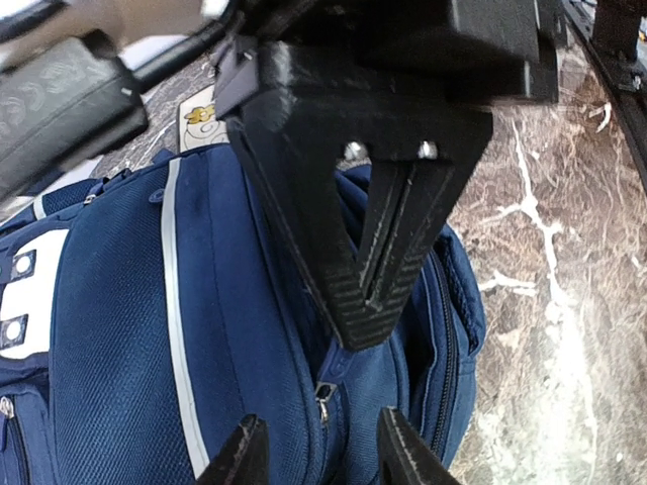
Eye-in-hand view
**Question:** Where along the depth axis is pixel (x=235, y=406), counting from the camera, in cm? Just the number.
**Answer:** 12.0

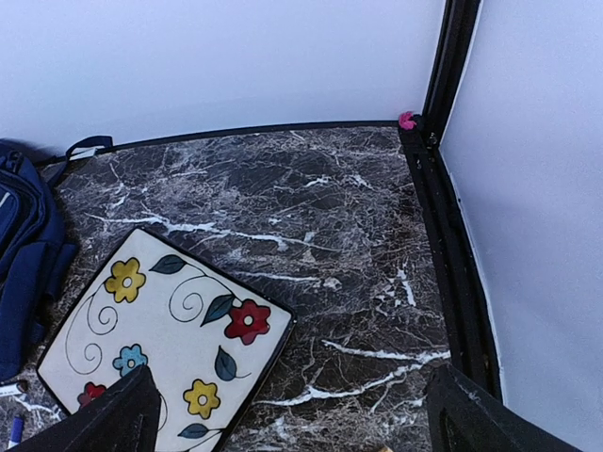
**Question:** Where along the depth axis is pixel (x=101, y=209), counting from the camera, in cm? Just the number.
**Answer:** 37.6

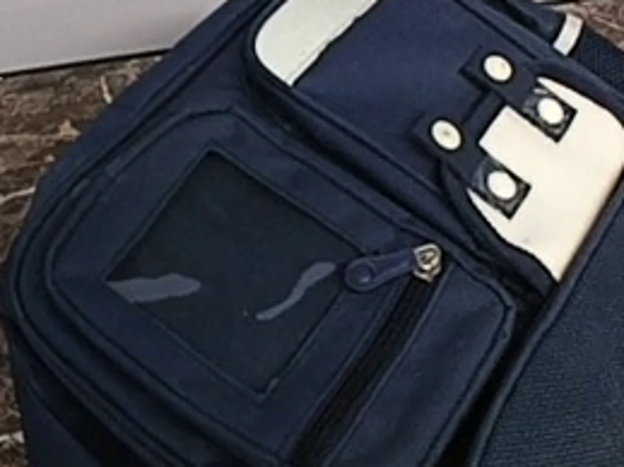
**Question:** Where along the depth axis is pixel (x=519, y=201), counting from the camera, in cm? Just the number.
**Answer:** 35.6

